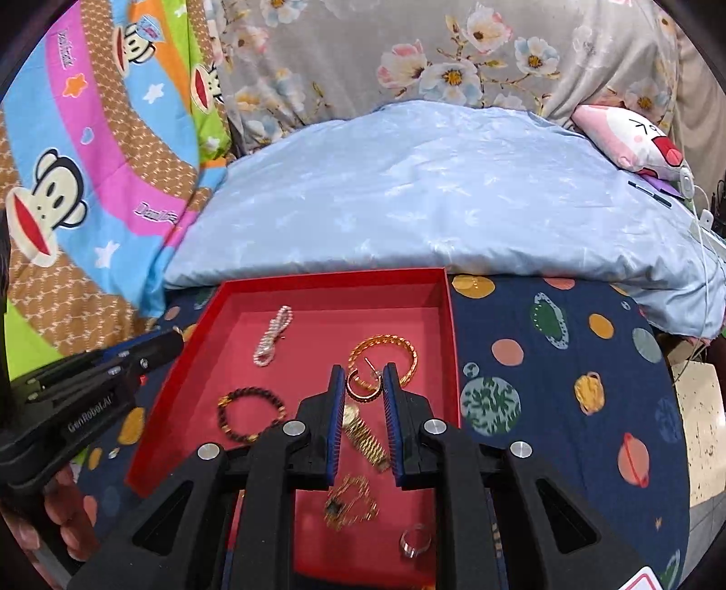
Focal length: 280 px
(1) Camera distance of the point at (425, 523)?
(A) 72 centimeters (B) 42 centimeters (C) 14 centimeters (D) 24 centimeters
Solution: C
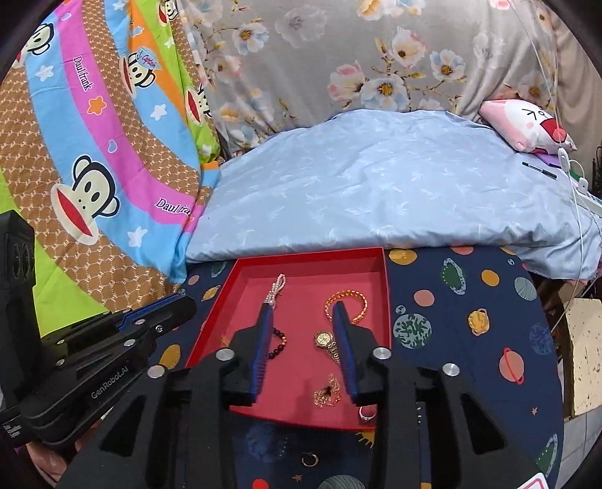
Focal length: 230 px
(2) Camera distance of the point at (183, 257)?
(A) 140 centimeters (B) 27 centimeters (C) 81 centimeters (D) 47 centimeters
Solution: D
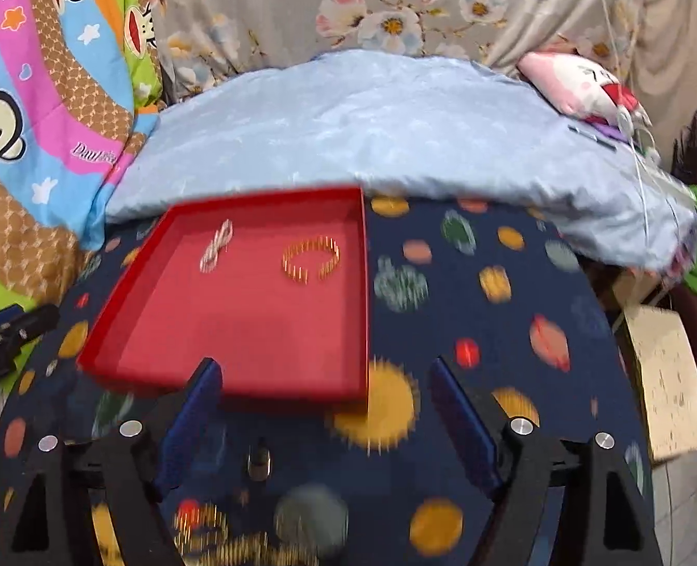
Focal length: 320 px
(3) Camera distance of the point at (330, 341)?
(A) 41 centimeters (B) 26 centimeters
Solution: B
